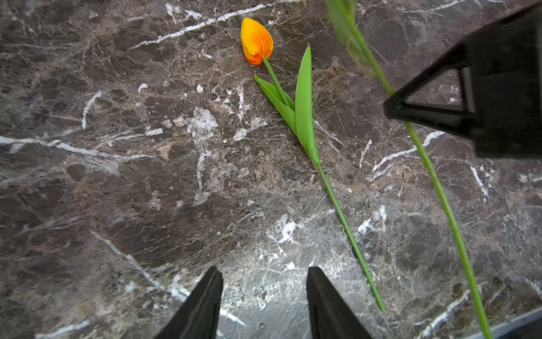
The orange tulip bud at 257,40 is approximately 1.3 inches in width.
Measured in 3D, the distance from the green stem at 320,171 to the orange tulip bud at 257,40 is 6.2 inches.
